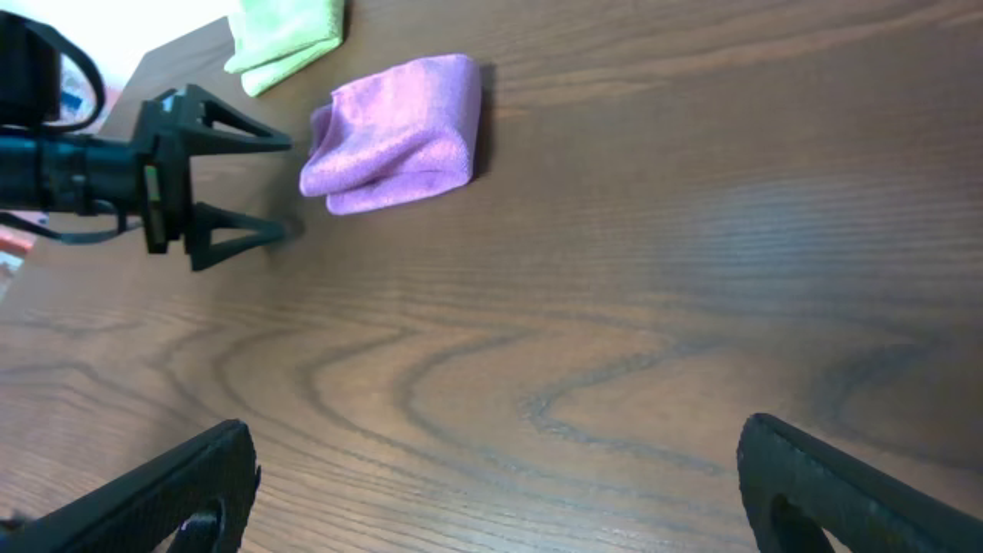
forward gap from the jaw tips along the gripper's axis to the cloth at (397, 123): 33 centimetres
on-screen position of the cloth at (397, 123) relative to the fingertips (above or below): above
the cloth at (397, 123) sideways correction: 7 centimetres to the left
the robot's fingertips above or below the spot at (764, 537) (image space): above
